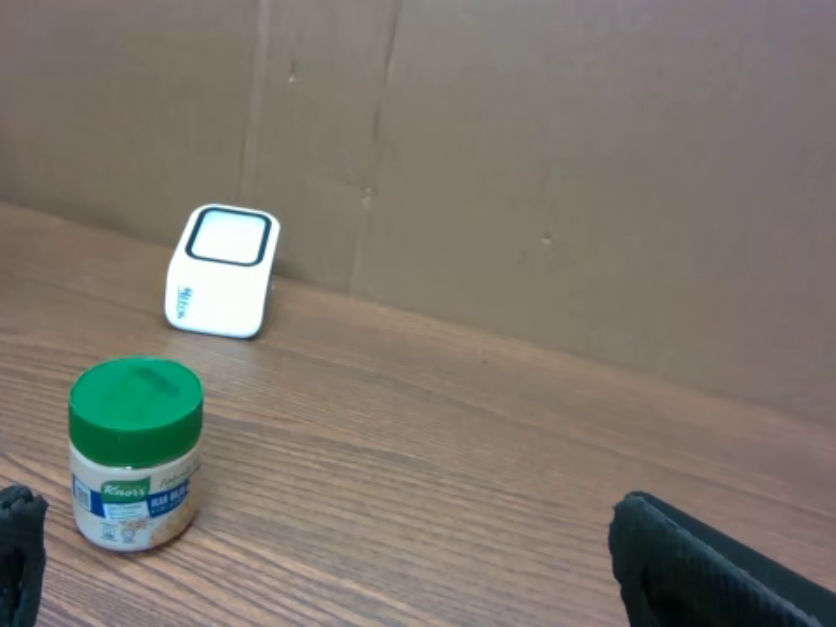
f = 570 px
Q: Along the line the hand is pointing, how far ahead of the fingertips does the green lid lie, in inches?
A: 5.9
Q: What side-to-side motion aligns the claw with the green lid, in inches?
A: left: 3.9
